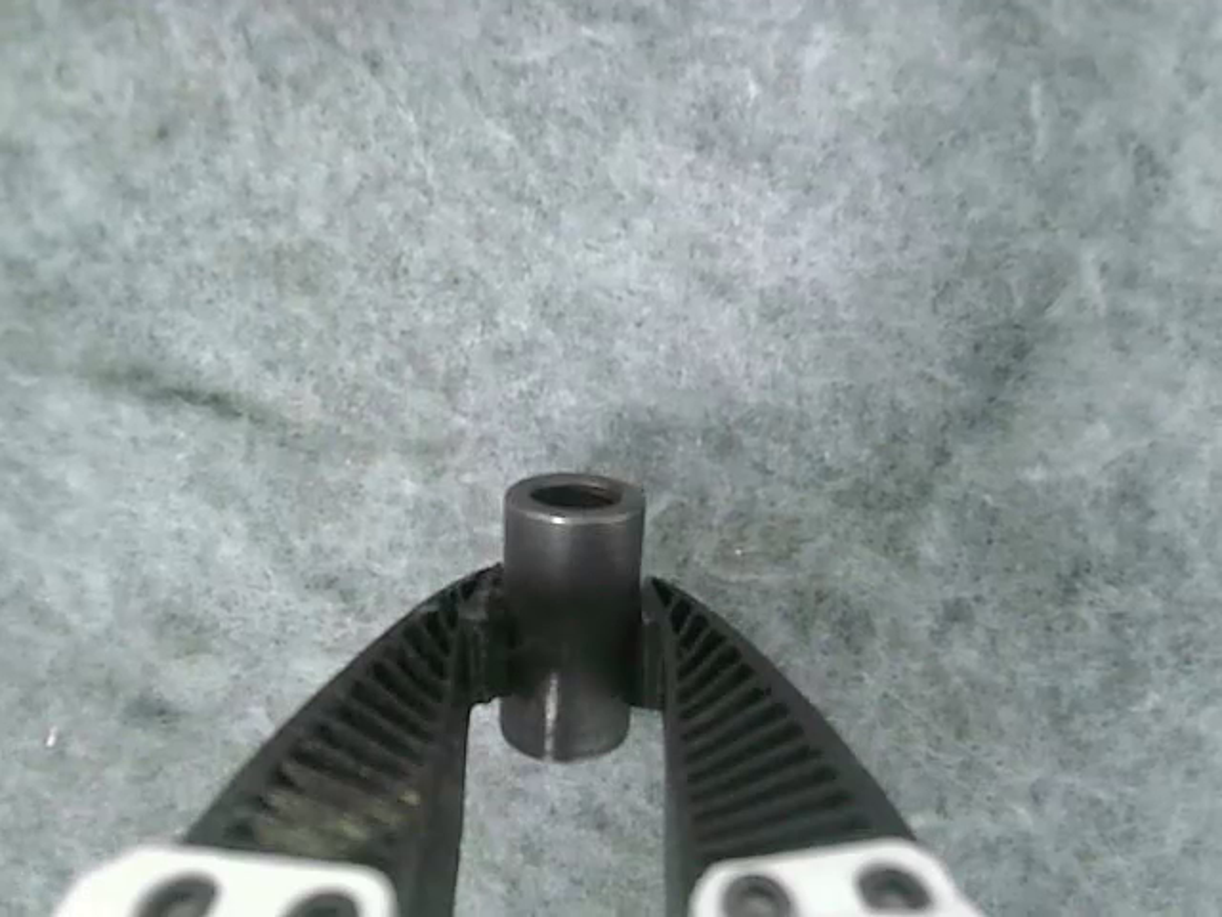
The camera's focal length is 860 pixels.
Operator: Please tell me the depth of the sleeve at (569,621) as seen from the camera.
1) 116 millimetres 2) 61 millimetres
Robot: 1
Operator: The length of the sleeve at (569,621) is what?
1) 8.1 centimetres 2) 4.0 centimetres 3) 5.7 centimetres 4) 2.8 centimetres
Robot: 2
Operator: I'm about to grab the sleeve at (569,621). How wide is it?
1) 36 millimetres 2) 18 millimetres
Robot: 2
